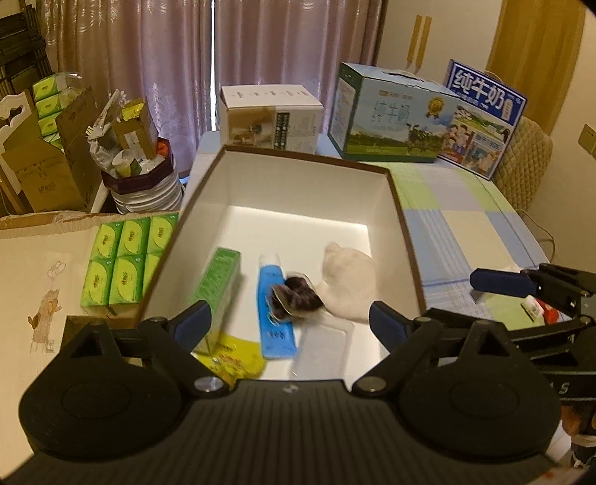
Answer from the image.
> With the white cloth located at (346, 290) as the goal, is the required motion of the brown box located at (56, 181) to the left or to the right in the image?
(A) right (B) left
A
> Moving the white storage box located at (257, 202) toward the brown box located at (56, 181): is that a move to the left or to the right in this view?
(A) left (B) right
A
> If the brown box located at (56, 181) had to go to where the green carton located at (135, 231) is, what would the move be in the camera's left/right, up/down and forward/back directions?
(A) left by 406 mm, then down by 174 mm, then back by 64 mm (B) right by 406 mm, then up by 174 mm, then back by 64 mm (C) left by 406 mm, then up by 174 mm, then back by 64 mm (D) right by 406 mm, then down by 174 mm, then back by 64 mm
D
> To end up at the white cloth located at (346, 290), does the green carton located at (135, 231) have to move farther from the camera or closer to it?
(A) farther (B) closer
B
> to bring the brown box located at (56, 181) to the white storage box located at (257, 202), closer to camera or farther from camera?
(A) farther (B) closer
B
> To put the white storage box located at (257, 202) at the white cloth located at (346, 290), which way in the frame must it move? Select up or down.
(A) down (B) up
A
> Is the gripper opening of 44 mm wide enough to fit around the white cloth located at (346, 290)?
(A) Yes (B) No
B
